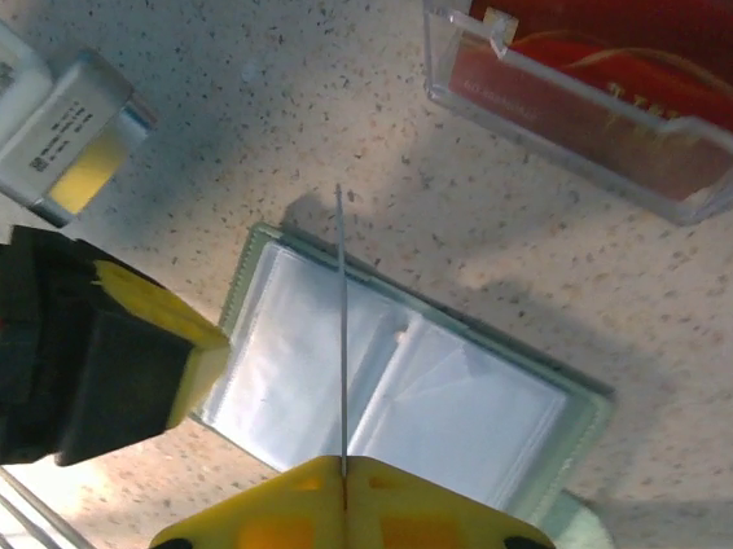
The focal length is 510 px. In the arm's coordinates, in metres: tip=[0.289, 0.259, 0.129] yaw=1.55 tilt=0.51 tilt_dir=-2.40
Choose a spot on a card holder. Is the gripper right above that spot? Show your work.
Card holder: at (466, 420)
Going straight down, the gripper lands at: (448, 357)
Offset right in the image: about 0.007 m
Offset up in the image: about -0.024 m
Image right, in the arm's axes = (cos(yaw), sin(yaw)) = (cos(1.55), sin(1.55)) = (0.021, 1.000)
Image up, in the arm's axes = (-sin(yaw), cos(yaw)) = (-1.000, 0.021)
Move = offset right * image right + offset up * image up = 0.007 * (0.021, 1.000) + (-0.024) * (-1.000, 0.021) = (0.024, 0.006) m
New position = tip + move = (0.289, 0.259) + (0.024, 0.006) = (0.313, 0.265) m
Distance to move = sqrt(0.024^2 + 0.006^2) = 0.025 m
Lined up (within 0.02 m)? 0.025 >= 0.02, so no
